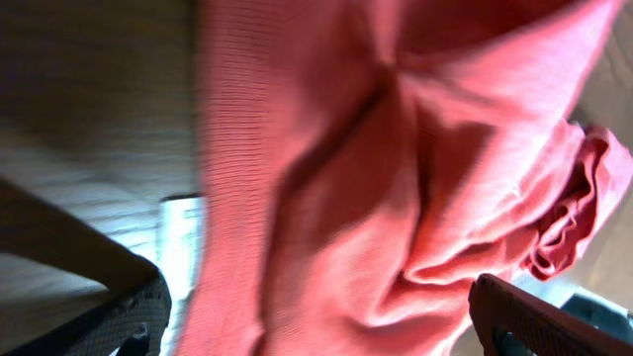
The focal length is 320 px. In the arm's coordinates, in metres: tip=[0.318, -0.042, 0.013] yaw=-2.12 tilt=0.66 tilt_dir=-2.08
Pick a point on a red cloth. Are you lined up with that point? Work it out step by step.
Red cloth: at (406, 177)
Going straight down, the gripper lands at: (295, 272)
Offset right in the picture ≈ 0.037 m
Offset up in the picture ≈ 0.028 m
Picture right, in the arm's axes = (cos(yaw), sin(yaw)) = (cos(-2.12), sin(-2.12)) = (-0.522, -0.853)
Picture up, in the arm's axes = (-sin(yaw), cos(yaw)) = (0.853, -0.522)
Move = offset right · picture right + offset up · picture up = 0.037 · (-0.522, -0.853) + 0.028 · (0.853, -0.522) = (0.005, -0.046) m
New position = tip + move = (0.318, -0.042) + (0.005, -0.046) = (0.323, -0.088) m
Length of the move = √(0.005² + (-0.046)²) = 0.046 m
Lined up (within 0.02 m)? 0.046 ≥ 0.02, so no
